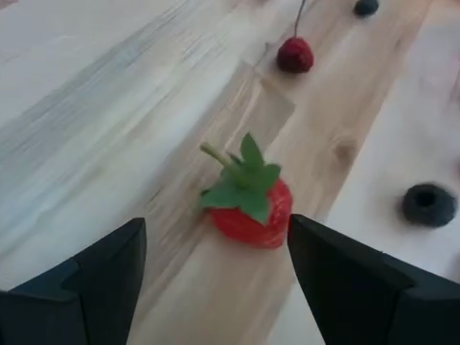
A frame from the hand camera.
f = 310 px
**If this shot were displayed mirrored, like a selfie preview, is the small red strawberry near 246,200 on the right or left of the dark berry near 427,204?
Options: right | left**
right

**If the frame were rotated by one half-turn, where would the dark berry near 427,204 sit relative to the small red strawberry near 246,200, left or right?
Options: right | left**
left

